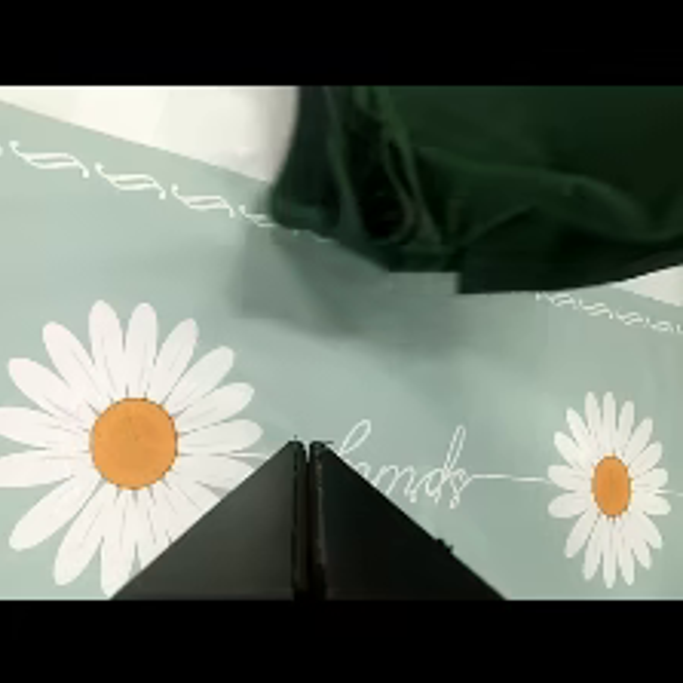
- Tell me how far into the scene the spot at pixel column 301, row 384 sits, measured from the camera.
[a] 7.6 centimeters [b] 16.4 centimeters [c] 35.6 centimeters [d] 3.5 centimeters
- [c] 35.6 centimeters
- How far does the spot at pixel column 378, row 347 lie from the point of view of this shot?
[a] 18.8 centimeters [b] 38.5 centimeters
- [b] 38.5 centimeters
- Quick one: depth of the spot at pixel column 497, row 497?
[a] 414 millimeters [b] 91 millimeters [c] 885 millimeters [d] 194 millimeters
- [a] 414 millimeters
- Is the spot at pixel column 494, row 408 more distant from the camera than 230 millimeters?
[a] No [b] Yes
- [b] Yes
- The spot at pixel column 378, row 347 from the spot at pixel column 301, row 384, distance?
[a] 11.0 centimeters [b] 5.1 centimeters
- [b] 5.1 centimeters
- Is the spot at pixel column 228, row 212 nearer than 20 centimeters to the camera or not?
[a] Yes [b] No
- [b] No
